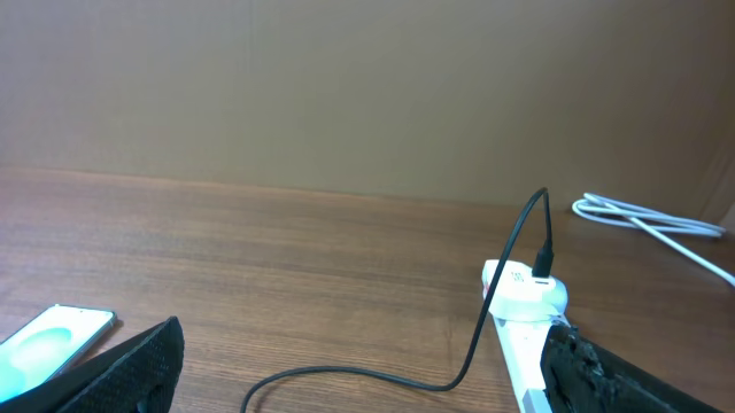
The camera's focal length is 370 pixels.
> What's the approach-axis offset to the phone from the fingertips, in mm? Answer in JSON.
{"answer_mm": 152}
> As the gripper's camera sees it, which way, up or down, to aim at the phone? Answer in JSON.
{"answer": "down"}
> Is the phone left or right of the gripper, and by how much, in mm? Answer in JSON. Use signs: + is right.
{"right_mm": -264}
